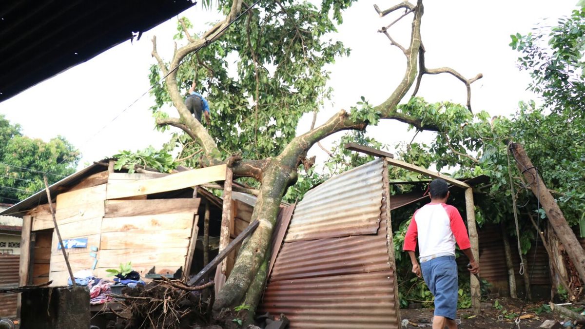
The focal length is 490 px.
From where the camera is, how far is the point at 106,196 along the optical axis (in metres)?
9.25

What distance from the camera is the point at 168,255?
27.7 feet

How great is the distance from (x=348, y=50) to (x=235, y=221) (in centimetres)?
671

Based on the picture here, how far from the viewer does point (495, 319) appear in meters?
8.29

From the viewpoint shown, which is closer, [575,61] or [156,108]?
[575,61]

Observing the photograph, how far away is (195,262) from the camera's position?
10844 millimetres

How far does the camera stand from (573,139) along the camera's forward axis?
8562 millimetres

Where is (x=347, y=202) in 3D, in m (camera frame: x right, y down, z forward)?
(0.83, 0.57, 7.34)

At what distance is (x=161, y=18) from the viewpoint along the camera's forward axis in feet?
11.4

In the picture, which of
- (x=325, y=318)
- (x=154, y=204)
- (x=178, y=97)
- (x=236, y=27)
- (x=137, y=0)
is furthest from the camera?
(x=236, y=27)

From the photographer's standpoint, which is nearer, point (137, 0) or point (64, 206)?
point (137, 0)

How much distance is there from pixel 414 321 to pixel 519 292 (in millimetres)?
3708

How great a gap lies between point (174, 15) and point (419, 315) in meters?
7.44

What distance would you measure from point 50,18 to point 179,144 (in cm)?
1163

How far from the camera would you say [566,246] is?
6234 mm

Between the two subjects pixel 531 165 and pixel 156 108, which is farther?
pixel 156 108

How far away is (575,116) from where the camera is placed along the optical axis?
27.5 feet

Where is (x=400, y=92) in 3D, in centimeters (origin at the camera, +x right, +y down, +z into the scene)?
(241, -160, 1084)

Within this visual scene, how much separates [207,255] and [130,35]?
654 centimetres

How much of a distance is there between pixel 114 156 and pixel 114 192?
0.70m

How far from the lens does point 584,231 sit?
9.07 m

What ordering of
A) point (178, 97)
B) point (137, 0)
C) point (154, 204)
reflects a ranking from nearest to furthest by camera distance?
1. point (137, 0)
2. point (154, 204)
3. point (178, 97)

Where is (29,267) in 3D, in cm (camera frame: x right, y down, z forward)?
(-582, 228, 1077)
